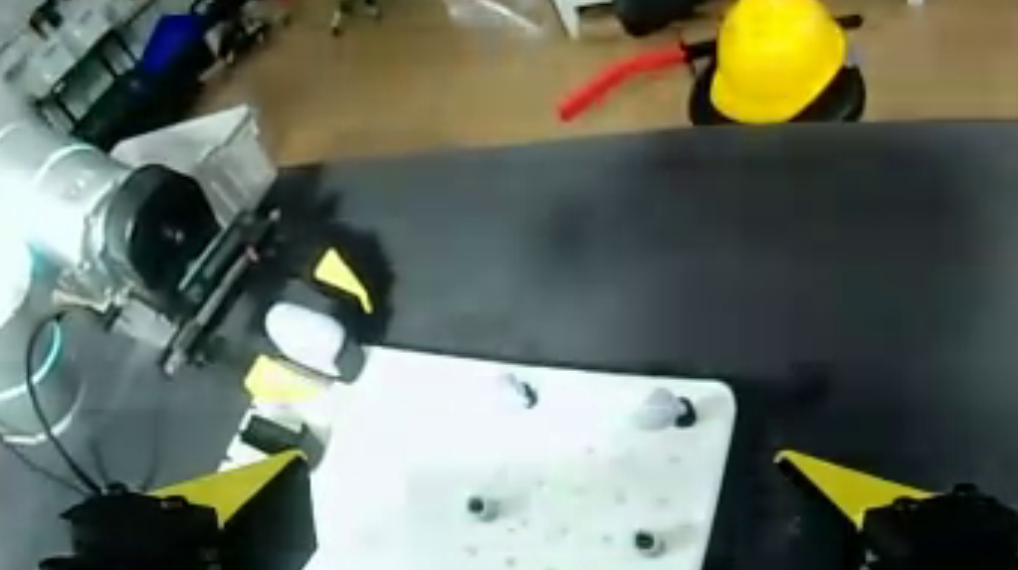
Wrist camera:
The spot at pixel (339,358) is 27 millimetres above the work surface.
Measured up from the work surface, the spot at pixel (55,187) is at 181 millimetres.
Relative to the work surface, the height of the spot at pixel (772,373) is 0 millimetres.
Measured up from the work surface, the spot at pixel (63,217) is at 167 millimetres.
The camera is 265 millimetres above the work surface.
